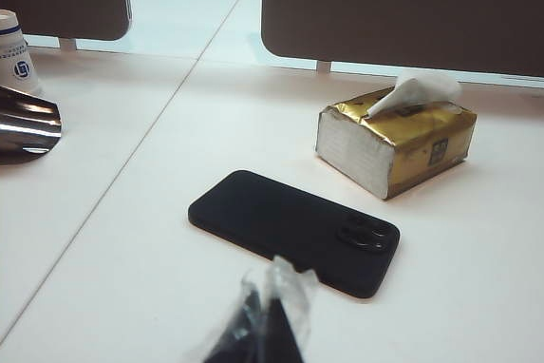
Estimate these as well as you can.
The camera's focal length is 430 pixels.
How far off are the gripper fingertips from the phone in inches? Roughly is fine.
10
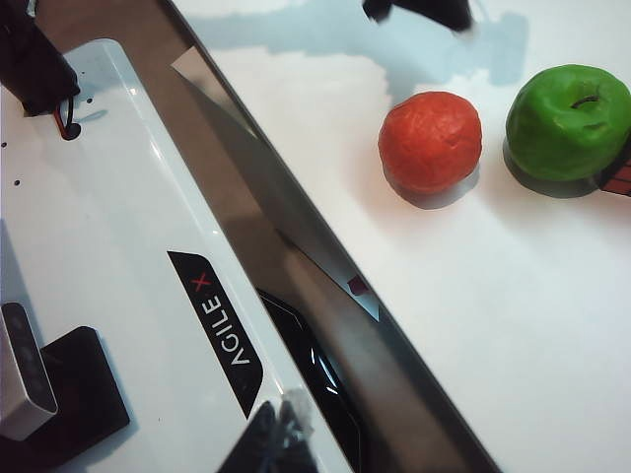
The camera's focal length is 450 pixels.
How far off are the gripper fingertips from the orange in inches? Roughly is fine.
9
